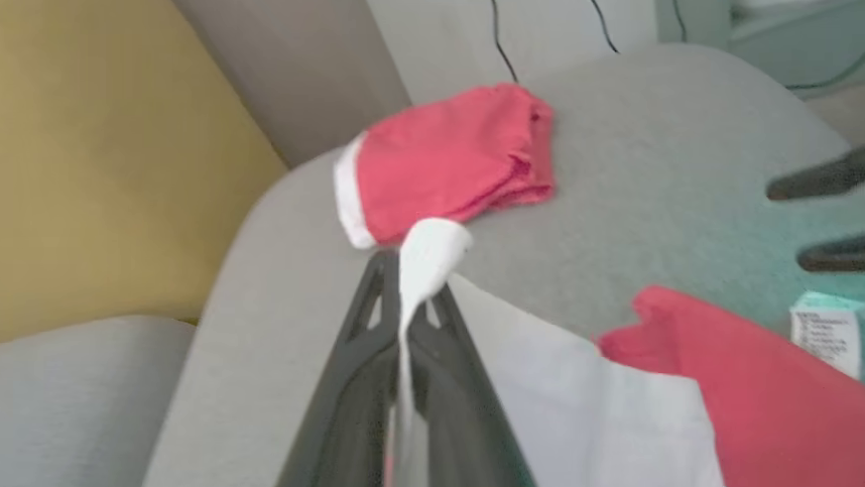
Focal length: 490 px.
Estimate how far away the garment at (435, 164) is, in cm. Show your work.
Physical span ≈ 17.3 cm
Opposite edges: (334, 194), (550, 132)
Apparent span = sqrt((550 - 334)^2 + (194 - 132)^2) = 225 px
Depth = focal length * physical span / apparent span = 490 * 17.3 / 225 = 37.7 cm
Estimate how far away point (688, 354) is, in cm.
21.5
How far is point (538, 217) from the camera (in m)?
0.340
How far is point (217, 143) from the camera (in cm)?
65.8
